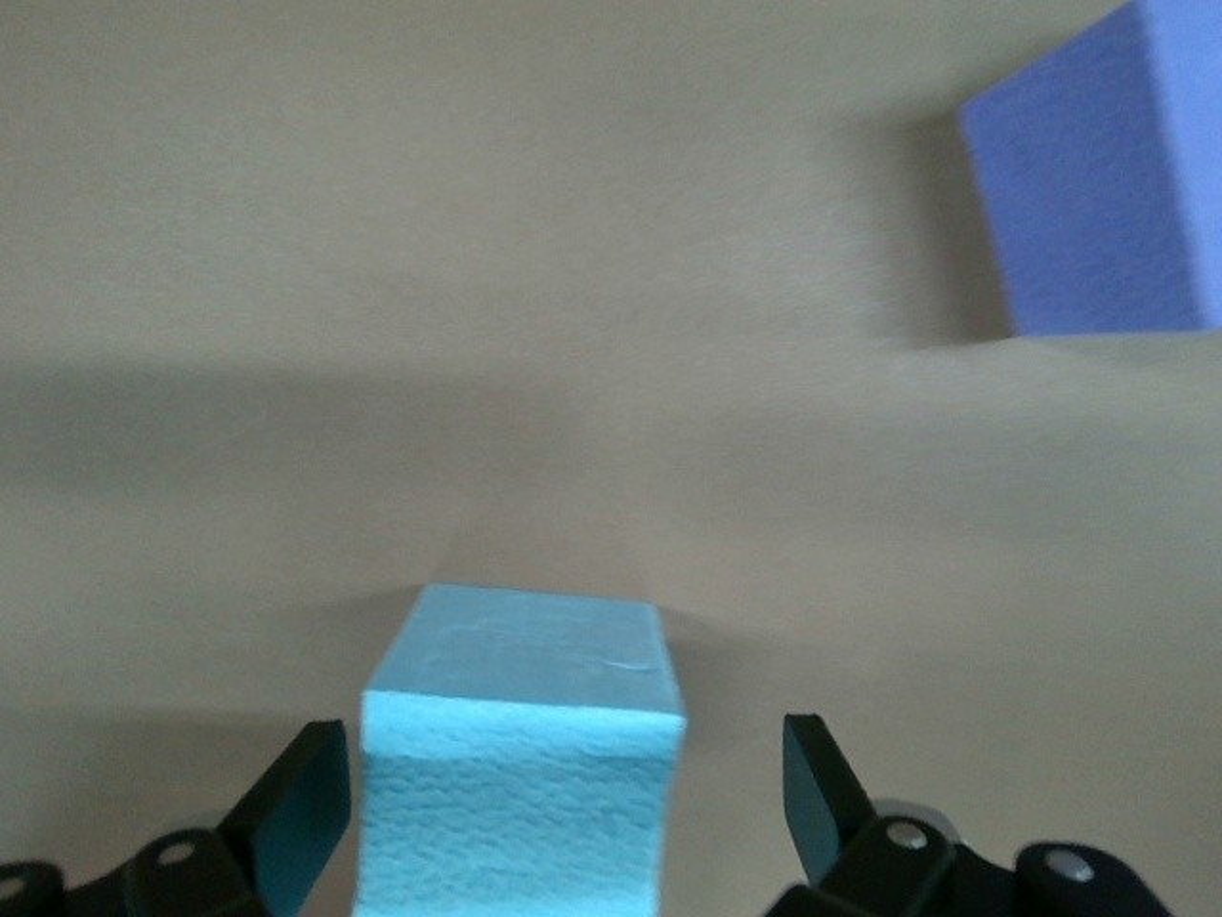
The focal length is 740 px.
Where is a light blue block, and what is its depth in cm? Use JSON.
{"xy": [524, 721], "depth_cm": 12.6}
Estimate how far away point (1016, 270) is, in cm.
18.0
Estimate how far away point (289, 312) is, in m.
0.180
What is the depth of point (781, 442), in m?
0.191
